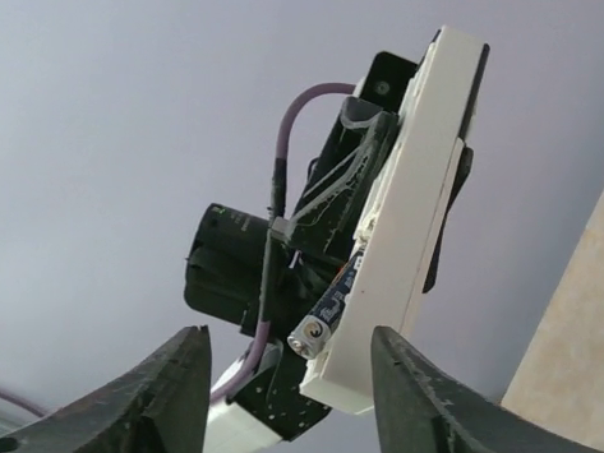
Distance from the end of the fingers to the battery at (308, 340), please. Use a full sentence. The battery at (308, 340) lies roughly 2.2 centimetres from the fingertips.
